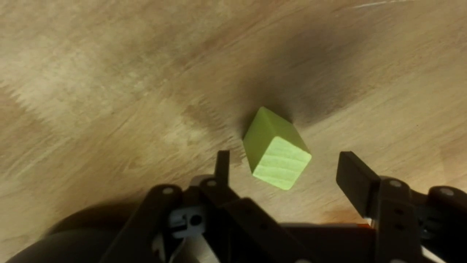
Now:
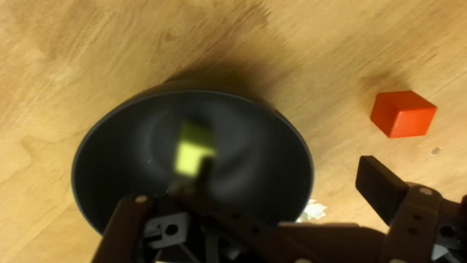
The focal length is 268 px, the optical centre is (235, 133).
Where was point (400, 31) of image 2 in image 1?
hidden
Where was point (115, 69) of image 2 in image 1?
[64, 187]
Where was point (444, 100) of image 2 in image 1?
hidden
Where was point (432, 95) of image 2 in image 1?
hidden
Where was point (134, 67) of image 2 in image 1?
[87, 187]
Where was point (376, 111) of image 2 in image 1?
hidden
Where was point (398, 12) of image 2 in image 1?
hidden
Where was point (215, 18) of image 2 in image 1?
[188, 154]
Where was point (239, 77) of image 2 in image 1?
hidden
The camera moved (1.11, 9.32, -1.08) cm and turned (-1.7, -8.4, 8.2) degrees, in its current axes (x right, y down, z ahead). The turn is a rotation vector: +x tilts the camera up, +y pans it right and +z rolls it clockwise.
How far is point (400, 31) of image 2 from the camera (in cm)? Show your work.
Match in image 1: hidden, so can't triangulate
Estimated depth ≈ 20.9 cm
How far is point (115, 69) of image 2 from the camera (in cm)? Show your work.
Match in image 1: (64, 187)
Lens distortion: small
Without the rotation = (64, 187) rotated by (1.7, 8.4, -8.2) degrees = (124, 194)
Disparity in y = 194 - 69 = 125 px
Pixels from centre = 194 - 133 = 61 px
Depth = (focal length · move down - pixels from centre · move ahead) / disparity = (268 · 9.32 - 61 · (-1.08)) / 125 = (2497.76 - (-65.88)) / 125 = 2563.64 / 125 = 20.5 cm
